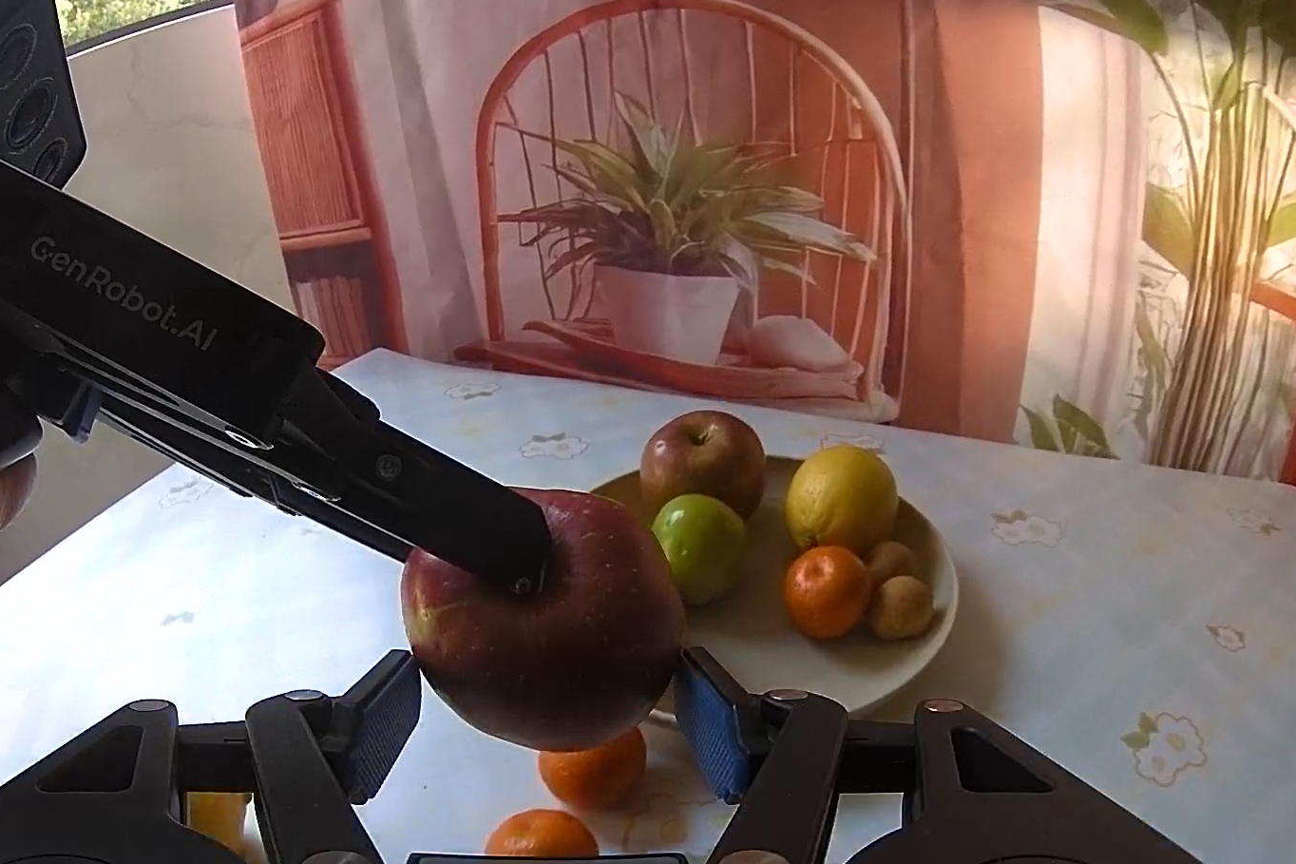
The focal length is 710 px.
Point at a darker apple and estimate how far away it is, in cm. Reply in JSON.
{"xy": [561, 668], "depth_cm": 12.2}
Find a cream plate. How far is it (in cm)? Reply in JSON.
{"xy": [746, 629], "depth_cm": 29.8}
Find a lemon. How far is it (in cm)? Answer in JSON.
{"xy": [841, 496], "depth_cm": 29.8}
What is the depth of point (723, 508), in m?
0.302
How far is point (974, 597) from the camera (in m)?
0.294
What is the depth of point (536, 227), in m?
0.647
